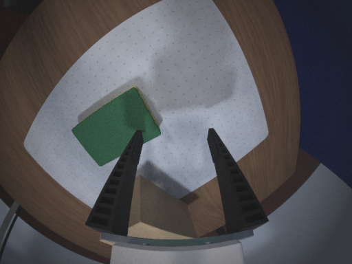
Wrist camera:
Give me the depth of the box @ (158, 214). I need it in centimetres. Looks like 18.4cm.
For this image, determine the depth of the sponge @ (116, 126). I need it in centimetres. About 16.2cm from the camera.
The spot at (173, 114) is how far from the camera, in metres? About 0.198m.
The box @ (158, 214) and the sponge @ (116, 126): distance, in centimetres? Somewhere around 14.2cm.
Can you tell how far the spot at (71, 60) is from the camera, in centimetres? Around 13.4cm.
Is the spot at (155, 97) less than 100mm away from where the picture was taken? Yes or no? no
